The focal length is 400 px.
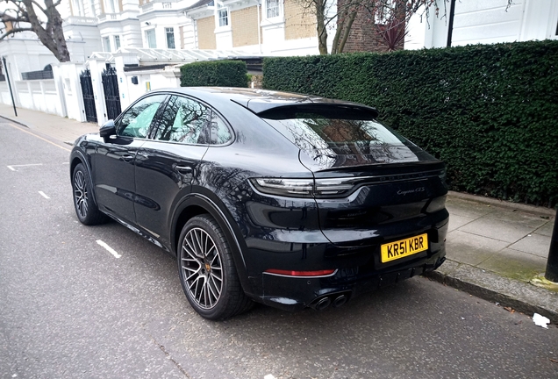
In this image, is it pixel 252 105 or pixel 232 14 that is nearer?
pixel 252 105

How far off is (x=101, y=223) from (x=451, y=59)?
5.37 m

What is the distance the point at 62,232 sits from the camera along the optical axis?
5.12m

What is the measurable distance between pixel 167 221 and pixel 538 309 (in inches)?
123

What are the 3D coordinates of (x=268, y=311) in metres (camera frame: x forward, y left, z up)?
(3.27, 0.08, -1.00)

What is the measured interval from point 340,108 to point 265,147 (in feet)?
3.24

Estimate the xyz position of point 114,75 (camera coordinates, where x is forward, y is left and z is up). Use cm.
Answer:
(1587, 651, 449)

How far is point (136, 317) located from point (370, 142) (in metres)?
2.29

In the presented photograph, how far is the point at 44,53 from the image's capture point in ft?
110

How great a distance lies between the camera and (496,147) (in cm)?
550

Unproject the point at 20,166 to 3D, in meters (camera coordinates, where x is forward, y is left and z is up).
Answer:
(9.64, 6.21, 0.56)

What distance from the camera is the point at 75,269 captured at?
158 inches

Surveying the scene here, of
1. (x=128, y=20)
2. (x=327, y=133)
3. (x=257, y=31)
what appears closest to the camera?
(x=327, y=133)

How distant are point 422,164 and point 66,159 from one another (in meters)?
10.1

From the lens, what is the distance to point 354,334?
2980mm

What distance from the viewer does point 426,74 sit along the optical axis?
20.0 feet

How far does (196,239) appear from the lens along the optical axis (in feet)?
10.2

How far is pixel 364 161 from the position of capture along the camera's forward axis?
2.68 metres

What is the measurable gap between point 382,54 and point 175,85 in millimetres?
7475

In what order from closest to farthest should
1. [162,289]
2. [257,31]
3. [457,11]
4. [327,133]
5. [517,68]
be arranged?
[327,133]
[162,289]
[517,68]
[457,11]
[257,31]

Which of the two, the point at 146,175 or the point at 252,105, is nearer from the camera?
the point at 252,105

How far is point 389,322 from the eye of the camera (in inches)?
124

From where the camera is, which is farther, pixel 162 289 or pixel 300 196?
pixel 162 289
